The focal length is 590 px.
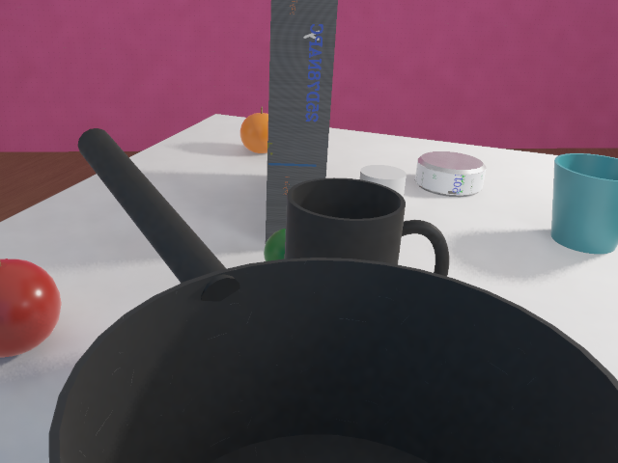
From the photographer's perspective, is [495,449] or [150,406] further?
[495,449]

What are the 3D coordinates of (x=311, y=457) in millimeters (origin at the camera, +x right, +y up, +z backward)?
(1, -124, -325)

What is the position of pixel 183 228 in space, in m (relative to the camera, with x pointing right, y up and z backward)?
(-0.065, 0.002, -0.308)

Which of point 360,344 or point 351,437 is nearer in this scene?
point 360,344

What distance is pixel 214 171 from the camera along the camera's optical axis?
0.768m

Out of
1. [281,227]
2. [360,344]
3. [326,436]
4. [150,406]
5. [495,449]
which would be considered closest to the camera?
[150,406]

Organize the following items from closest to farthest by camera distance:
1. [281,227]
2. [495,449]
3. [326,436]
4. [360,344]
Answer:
1. [495,449]
2. [360,344]
3. [326,436]
4. [281,227]

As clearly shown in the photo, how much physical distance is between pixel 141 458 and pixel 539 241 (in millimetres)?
478

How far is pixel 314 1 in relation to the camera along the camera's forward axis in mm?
487

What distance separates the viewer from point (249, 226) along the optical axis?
61.4 centimetres

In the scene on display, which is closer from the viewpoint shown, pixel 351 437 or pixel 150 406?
pixel 150 406

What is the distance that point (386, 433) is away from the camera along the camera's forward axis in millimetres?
333

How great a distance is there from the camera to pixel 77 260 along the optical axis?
526 mm

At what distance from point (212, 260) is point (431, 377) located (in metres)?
0.128

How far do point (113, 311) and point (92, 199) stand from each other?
9.59 inches

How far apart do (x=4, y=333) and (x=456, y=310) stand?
274 mm

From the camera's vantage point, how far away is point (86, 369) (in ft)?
0.707

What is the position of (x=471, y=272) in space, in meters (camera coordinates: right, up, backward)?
(0.150, -0.038, -0.545)

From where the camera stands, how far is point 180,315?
27.1 centimetres

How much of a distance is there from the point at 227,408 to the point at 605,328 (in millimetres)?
320

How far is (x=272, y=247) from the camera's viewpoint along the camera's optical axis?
19.58 inches

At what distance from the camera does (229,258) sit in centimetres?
54.6

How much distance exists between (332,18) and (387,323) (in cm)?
29.2
